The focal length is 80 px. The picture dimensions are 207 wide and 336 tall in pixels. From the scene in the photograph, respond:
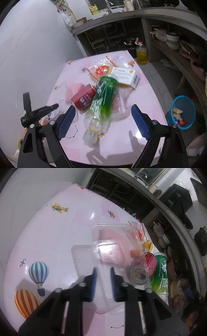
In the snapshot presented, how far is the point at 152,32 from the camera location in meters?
0.633

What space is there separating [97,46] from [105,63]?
129.7 cm

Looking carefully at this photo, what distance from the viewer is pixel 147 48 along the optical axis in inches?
35.29

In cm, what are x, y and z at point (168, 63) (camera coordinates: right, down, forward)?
(93.4, -31.2, 80.3)

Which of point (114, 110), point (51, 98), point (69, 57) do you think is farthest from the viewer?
point (69, 57)

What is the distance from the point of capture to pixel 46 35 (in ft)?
1.570

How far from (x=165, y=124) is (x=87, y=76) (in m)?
0.422

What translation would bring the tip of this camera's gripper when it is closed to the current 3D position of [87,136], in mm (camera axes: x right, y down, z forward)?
(-41, 99, 47)

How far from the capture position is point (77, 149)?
0.190 metres

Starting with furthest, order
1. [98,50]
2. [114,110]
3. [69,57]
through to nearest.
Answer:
[98,50] → [69,57] → [114,110]

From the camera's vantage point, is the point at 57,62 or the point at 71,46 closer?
the point at 57,62

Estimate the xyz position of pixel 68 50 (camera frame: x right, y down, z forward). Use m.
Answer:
(-0.416, -0.421, 0.835)

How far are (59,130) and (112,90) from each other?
0.199m

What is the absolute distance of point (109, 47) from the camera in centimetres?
148.0

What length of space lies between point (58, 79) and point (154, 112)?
2.080 ft

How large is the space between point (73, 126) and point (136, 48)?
1127 mm

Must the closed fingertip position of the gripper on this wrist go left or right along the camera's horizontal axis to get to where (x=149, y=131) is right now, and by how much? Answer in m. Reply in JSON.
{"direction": "right", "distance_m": 0.045}

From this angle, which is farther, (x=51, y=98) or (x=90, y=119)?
(x=51, y=98)

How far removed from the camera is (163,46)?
0.572m

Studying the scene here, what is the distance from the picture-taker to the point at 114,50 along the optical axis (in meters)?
1.500

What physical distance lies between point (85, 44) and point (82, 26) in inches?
15.72

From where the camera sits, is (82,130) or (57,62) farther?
(57,62)

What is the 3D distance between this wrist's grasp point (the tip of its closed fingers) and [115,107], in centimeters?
11.2

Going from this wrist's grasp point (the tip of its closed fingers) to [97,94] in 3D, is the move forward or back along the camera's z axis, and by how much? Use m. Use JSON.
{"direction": "forward", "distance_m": 0.107}

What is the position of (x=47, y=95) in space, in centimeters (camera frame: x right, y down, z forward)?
(-39.8, 7.0, 47.0)

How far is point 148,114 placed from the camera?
19.9 cm

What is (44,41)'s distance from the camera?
18.62 inches
